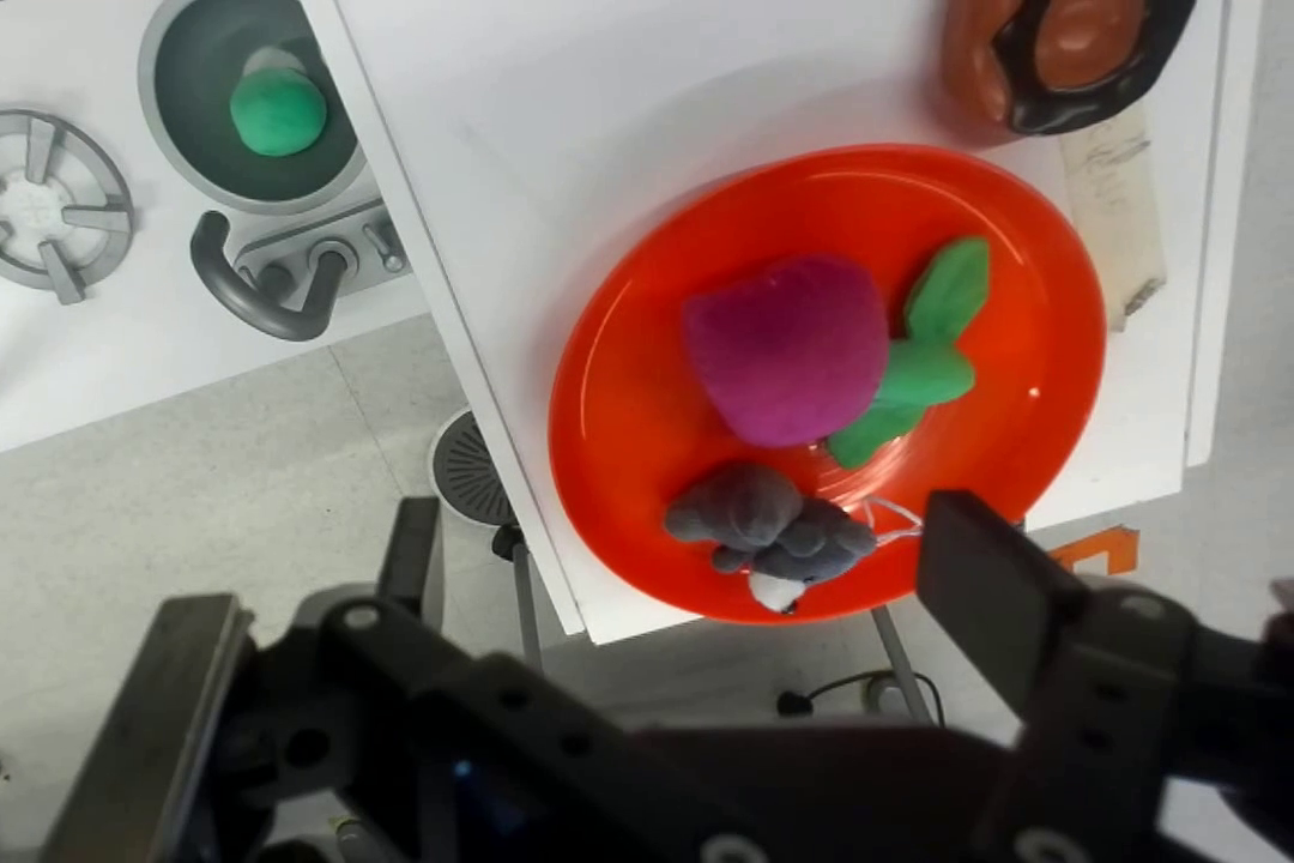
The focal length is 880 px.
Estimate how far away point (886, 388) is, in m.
0.286
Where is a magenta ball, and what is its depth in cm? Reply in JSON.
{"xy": [792, 348], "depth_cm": 25.4}
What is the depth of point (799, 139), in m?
0.271
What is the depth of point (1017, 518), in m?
0.322
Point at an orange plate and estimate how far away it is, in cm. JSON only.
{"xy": [1029, 358], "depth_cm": 30.1}
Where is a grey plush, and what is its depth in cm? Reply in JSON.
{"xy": [742, 514], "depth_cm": 29.7}
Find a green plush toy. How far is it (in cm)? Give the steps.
Position in the image: (279, 110)
Endpoints: (236, 129), (323, 94)
Span in pixels = sqrt((323 - 236)**2 + (129 - 94)**2) = 94 px
True span ~ 6.2 cm
Distance from the camera = focal length * true span / span in pixels = 880 * 6.2 / 94 = 58.0 cm
